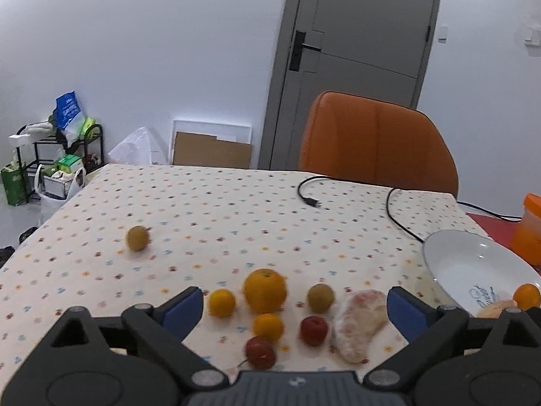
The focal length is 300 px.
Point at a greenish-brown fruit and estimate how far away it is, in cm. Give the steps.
Location: (320, 297)
Endpoints: (306, 298), (334, 298)
Span in pixels = 334 − 306 = 28 px
True span ≈ 2.6 cm
Depth = focal length × true span ÷ span in pixels = 300 × 2.6 ÷ 28 = 27.9 cm
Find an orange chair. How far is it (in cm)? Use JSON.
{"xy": [375, 143], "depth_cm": 71.1}
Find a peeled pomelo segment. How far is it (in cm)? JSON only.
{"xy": [357, 325], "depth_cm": 24.1}
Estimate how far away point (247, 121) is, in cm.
163.1
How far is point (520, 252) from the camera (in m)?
0.437
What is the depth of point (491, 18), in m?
0.944
